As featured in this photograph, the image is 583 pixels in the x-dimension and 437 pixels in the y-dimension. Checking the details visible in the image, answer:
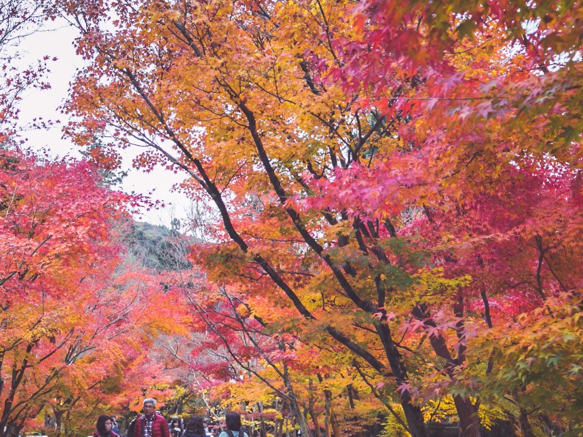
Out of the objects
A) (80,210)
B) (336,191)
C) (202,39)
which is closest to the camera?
(336,191)

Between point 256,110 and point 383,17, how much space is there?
2.95m

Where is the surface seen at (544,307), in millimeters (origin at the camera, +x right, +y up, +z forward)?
(1779, -684, 5253)

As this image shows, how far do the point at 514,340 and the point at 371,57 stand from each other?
218 cm

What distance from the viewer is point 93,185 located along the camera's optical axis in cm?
1101

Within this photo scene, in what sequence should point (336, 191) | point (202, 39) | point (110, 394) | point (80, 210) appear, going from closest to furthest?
1. point (336, 191)
2. point (202, 39)
3. point (80, 210)
4. point (110, 394)

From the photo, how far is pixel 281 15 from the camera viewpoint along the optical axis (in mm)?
6679

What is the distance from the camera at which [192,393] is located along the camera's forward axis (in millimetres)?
30251

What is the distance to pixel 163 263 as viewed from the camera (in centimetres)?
2531

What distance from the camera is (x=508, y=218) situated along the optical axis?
659cm

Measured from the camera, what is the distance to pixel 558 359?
177 inches

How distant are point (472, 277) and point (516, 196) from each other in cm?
104

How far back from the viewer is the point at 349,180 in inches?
215

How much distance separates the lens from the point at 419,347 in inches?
325

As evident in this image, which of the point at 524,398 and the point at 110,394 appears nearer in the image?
the point at 524,398

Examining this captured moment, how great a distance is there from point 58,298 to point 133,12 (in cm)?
547

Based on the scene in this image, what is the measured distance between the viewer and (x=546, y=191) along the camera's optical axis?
6461 millimetres

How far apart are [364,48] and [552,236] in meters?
3.14

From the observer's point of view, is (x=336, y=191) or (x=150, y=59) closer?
(x=336, y=191)

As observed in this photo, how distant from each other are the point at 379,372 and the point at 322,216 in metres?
1.99

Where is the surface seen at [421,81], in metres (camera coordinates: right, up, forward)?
(0.98, 1.08, 5.83)

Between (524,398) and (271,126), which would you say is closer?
(524,398)

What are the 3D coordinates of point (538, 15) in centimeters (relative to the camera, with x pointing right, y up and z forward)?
(95, 80, 304)
